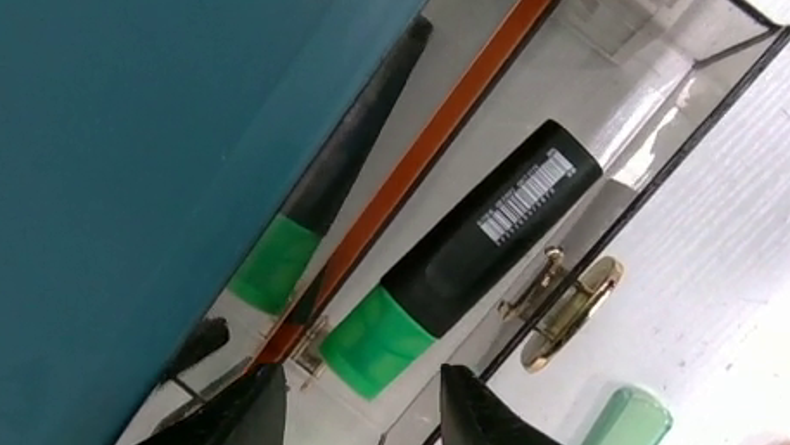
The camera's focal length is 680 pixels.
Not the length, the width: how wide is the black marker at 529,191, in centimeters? About 2.5 centimeters.
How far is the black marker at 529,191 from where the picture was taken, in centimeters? About 20.4 centimeters.
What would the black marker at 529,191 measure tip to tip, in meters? About 0.104 meters.
